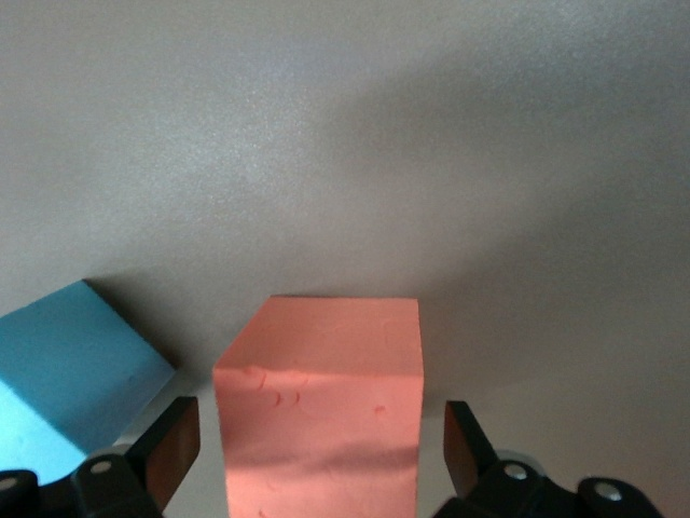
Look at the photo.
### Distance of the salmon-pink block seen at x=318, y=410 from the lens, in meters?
0.120 meters

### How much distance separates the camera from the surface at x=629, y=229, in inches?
6.2 inches

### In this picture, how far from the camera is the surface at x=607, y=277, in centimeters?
16.3 centimeters

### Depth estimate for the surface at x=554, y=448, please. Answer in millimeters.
188 millimeters

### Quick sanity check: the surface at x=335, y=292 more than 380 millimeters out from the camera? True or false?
false

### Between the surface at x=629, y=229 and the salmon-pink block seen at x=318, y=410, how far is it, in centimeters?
13.3 centimeters

